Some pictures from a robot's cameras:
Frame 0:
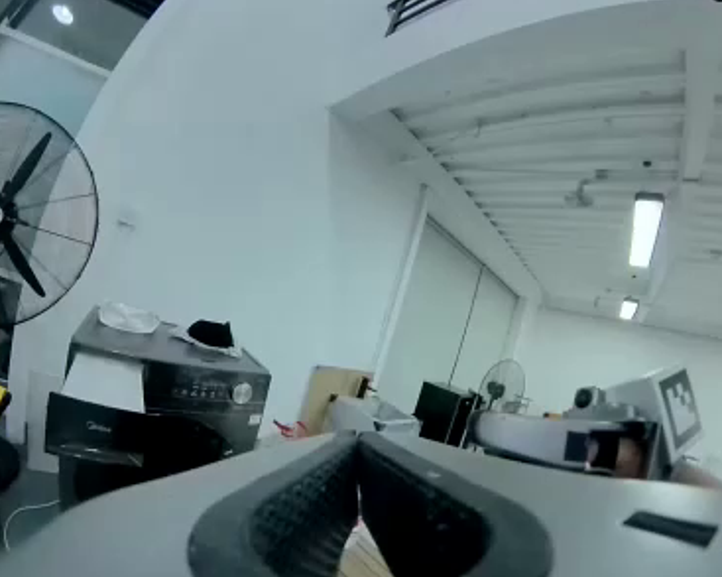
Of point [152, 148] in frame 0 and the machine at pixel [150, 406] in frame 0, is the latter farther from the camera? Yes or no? no
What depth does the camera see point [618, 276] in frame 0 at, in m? ~3.07 m
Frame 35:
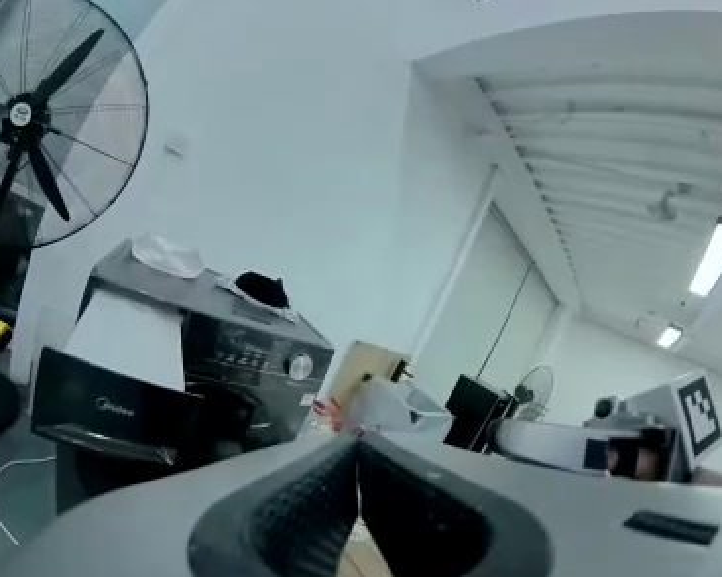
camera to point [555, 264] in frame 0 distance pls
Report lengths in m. ~3.60 m
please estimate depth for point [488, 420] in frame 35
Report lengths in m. ~1.95 m
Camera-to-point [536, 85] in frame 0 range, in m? ~1.34 m
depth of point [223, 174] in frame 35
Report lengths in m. ~1.16 m
